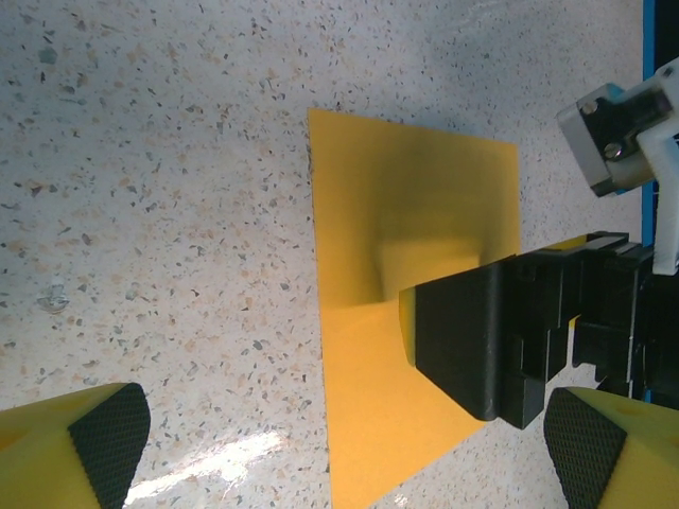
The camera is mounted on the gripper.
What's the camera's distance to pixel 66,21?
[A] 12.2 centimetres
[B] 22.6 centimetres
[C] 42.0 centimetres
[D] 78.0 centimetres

[A] 12.2 centimetres

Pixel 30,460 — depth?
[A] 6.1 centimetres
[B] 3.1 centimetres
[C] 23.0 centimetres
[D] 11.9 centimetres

[A] 6.1 centimetres

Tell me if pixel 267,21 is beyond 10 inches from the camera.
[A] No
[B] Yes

[A] No

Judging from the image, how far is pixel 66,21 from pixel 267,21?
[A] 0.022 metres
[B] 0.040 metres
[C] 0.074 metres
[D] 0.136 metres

[C] 0.074 metres

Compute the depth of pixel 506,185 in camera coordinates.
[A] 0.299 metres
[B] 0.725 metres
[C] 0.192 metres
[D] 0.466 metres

[A] 0.299 metres

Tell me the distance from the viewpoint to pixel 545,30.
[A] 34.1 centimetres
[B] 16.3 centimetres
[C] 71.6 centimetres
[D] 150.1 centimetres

[A] 34.1 centimetres

